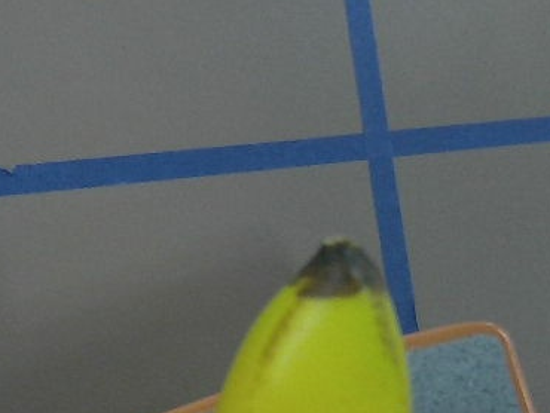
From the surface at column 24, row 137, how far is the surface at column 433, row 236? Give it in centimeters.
Approximately 15.5 cm.

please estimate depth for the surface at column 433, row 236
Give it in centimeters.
Approximately 26.9 cm.

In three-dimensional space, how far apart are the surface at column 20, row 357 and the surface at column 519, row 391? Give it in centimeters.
Approximately 15.8 cm.

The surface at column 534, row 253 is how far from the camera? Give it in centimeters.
Approximately 27.9 cm.

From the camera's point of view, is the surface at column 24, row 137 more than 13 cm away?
Yes.

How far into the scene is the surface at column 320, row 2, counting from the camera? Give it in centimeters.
Approximately 26.9 cm.

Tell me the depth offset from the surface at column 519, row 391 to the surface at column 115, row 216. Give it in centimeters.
Approximately 3.7 cm.

